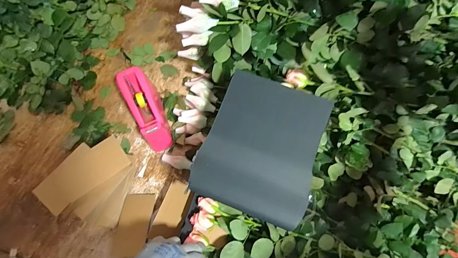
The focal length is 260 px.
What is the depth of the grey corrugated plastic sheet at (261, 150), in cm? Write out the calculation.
Edges: (292, 88), (243, 213)
Physical size across the view ≈ 25.7 cm
Size in the image = sqrt((292 - 243)^2 + (213 - 88)^2) = 134 px
Distance from the camera = focal length * physical size / size in the image = 260 * 25.7 / 134 = 49.9 cm
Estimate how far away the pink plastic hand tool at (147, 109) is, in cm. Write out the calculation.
Edges: (127, 68), (167, 148)
Physical size across the view ≈ 22.9 cm
Size in the image = sqrt((167 - 127)^2 + (148 - 68)^2) = 89 px
Distance from the camera = focal length * physical size / size in the image = 260 * 22.9 / 89 = 66.9 cm
